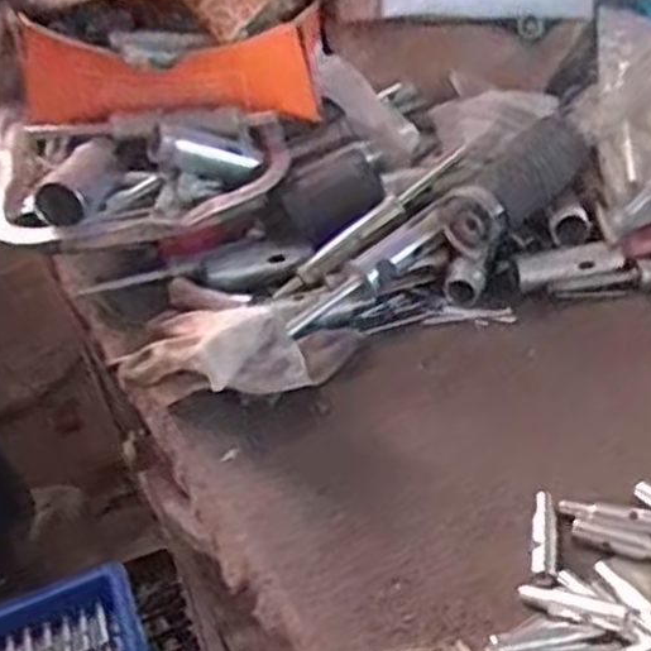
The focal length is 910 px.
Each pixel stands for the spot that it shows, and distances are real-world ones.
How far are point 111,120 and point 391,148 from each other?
17.6 centimetres

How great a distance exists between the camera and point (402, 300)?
1.880 ft

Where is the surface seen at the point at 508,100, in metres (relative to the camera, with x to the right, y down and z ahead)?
(0.125, -0.150, 0.630)

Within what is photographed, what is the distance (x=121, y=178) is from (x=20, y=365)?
0.91m

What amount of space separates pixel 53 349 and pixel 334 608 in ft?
3.66

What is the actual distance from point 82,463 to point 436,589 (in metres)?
1.06

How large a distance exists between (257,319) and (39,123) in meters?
0.24

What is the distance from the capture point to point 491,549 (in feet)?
1.37

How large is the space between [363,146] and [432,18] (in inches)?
4.70

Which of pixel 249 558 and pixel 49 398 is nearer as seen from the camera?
pixel 249 558

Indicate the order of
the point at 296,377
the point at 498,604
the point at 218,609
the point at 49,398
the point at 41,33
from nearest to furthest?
the point at 498,604 < the point at 296,377 < the point at 41,33 < the point at 218,609 < the point at 49,398

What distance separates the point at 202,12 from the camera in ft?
1.93

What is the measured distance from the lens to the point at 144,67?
1.938ft

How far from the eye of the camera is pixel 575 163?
58.1 centimetres

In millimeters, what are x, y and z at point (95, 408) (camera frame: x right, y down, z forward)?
(-340, 129, 1414)

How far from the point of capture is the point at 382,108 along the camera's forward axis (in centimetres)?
66.2

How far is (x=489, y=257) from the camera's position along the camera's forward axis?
572mm

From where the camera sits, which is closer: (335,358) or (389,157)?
(335,358)

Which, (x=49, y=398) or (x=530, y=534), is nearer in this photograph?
(x=530, y=534)

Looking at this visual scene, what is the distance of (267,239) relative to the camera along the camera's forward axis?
611 millimetres

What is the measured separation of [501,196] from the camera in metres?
0.54

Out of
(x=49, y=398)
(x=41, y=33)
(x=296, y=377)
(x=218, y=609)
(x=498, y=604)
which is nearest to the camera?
(x=498, y=604)

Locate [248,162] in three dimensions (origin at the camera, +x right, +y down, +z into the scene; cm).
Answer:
(-4.5, -9.9, 59.5)
